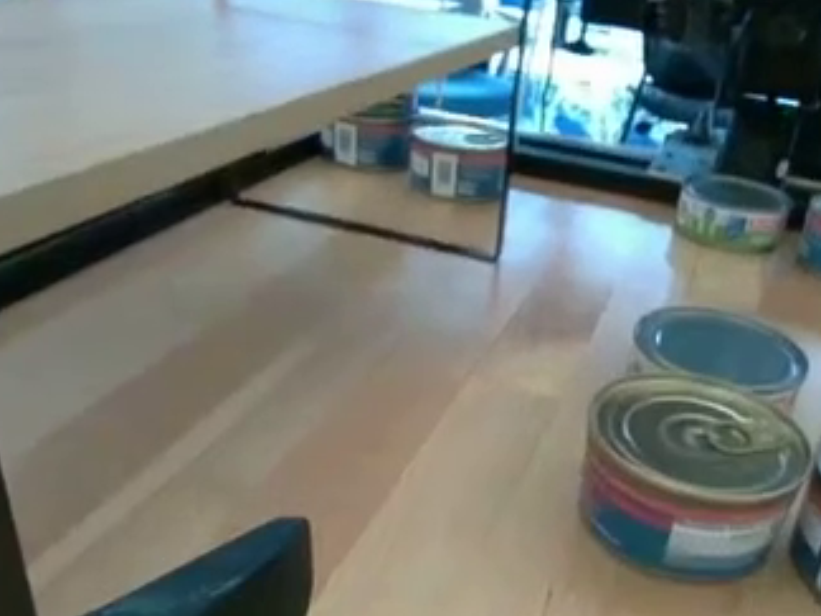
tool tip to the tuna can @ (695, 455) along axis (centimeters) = 18.0
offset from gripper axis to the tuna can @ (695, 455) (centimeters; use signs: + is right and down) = 6.2, 6.0
